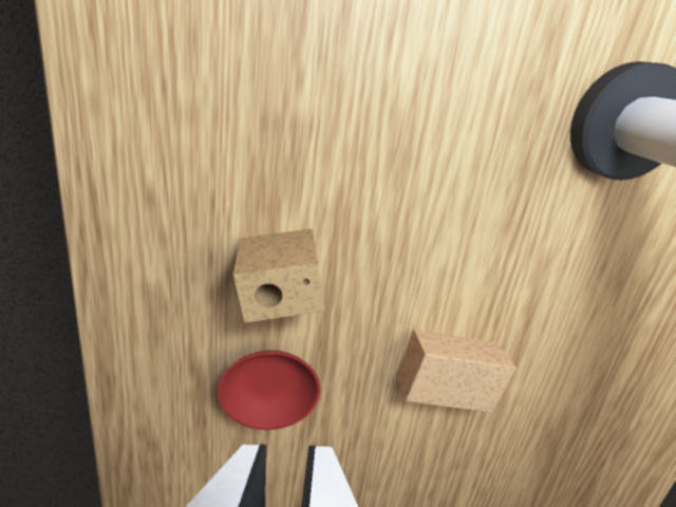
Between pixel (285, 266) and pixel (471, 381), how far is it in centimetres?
22.0

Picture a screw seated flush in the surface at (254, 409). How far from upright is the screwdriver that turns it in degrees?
45

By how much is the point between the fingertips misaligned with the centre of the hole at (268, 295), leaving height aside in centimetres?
7.5

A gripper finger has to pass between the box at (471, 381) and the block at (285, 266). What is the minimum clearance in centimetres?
11.4

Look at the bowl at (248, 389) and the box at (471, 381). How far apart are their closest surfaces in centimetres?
7.9

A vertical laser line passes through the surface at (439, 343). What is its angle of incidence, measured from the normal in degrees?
90

